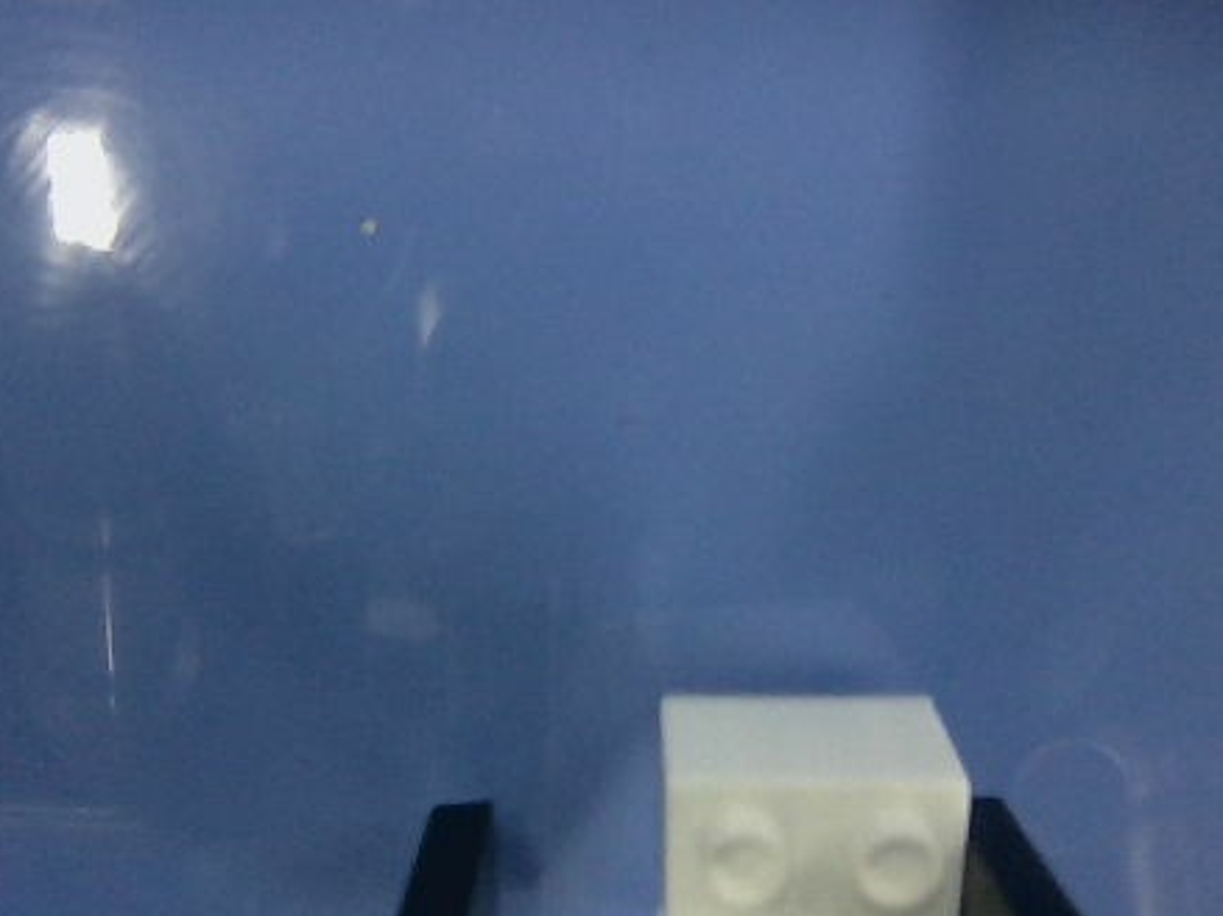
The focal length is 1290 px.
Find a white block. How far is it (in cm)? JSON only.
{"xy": [819, 808], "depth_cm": 13.5}
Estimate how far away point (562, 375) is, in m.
0.144
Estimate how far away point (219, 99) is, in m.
0.134
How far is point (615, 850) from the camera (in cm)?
16.1
